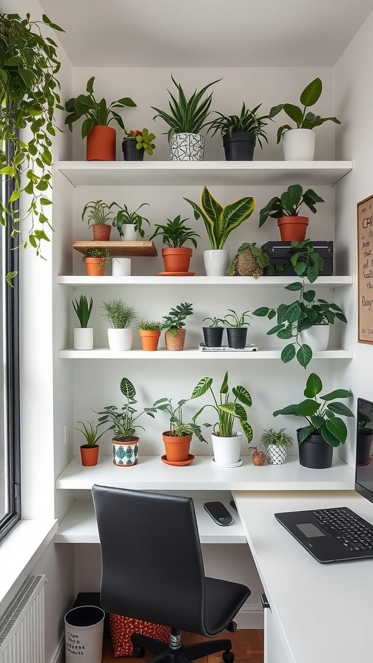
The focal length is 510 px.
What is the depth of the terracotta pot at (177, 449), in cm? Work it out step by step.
Opposite edges: (171, 431), (171, 463)
Real span ~ 14.8 cm
Span in pixels = 463 - 431 = 32 px
Depth = focal length * real span / span in pixels = 510 * 14.8 / 32 = 235.9 cm
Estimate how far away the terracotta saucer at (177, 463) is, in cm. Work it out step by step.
Opposite edges: (161, 460), (194, 459)
Real span ~ 15.3 cm
Span in pixels = sqrt((194 - 161)**2 + (460 - 459)**2) = 33 px
Depth = focal length * real span / span in pixels = 510 * 15.3 / 33 = 236.5 cm
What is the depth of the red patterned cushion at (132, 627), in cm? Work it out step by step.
Opposite edges: (110, 635), (169, 635)
Real span ~ 26.6 cm
Span in pixels = 169 - 110 = 59 px
Depth = focal length * real span / span in pixels = 510 * 26.6 / 59 = 229.9 cm
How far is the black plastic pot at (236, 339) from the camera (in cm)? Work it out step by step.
Opposite edges: (236, 327), (236, 349)
Real span ~ 9.7 cm
Span in pixels = 349 - 327 = 22 px
Depth = focal length * real span / span in pixels = 510 * 9.7 / 22 = 224.9 cm
